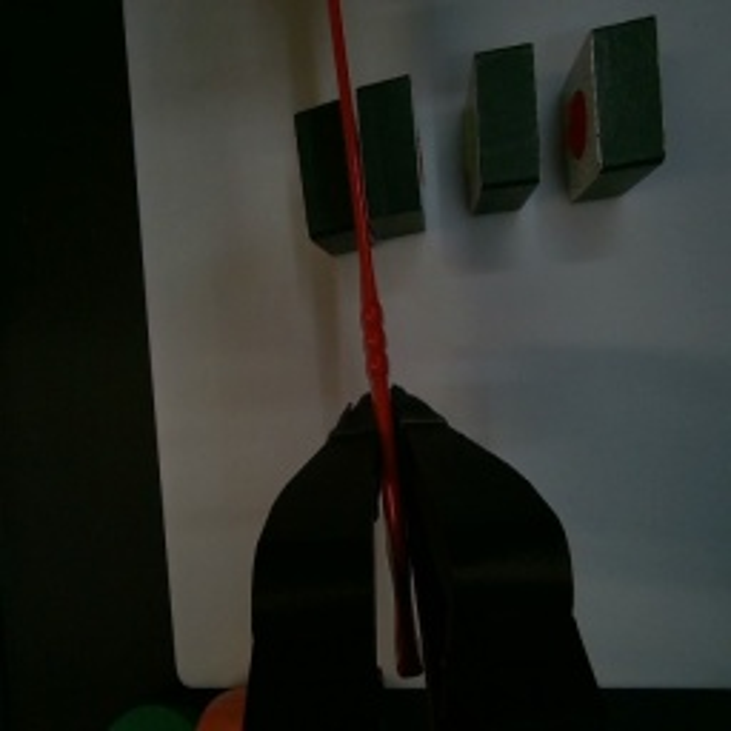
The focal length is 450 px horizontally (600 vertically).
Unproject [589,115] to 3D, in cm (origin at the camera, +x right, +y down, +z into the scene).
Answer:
(7.6, -6.4, 15.2)

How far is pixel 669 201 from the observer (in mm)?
176

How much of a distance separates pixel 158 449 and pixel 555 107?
214mm

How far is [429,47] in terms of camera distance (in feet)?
0.617

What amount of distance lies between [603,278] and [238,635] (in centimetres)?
20.5

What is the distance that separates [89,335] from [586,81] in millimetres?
235

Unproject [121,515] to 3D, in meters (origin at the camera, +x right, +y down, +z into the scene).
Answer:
(-0.125, 0.057, 0.224)

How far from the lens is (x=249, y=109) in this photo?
0.668 feet

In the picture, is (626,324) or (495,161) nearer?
(495,161)

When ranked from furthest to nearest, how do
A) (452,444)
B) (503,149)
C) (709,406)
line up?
(709,406), (503,149), (452,444)

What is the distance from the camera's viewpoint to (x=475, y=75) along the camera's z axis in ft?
0.488

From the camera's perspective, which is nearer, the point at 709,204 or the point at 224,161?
the point at 709,204

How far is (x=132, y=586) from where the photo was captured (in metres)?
0.225

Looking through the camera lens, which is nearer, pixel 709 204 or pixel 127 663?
pixel 709 204

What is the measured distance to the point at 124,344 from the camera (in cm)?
22.0

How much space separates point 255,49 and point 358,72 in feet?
0.162

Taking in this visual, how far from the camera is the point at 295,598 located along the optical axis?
0.071 metres

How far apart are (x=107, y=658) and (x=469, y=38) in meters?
0.284

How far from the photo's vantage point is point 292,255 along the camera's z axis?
7.99 inches

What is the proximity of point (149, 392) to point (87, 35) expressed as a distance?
13.4 centimetres

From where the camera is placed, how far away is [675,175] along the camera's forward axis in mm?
176

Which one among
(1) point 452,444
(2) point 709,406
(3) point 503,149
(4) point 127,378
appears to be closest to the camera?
(1) point 452,444

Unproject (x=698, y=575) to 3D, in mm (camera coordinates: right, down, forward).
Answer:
(134, 64, 180)
